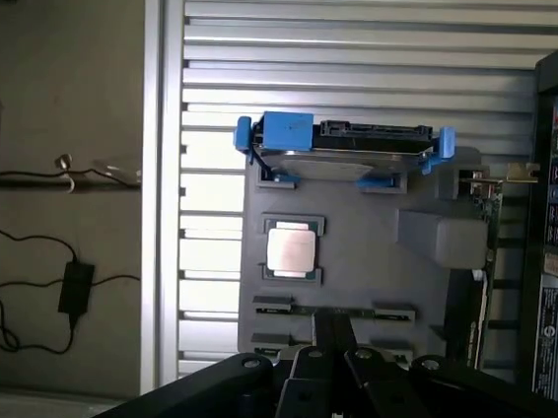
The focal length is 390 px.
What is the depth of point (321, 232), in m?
0.349
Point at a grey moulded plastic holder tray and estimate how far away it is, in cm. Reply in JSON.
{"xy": [381, 278], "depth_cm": 36.0}
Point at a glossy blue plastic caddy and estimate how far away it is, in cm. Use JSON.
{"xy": [286, 130], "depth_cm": 20.5}
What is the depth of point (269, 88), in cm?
36.4
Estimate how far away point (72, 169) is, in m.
1.178
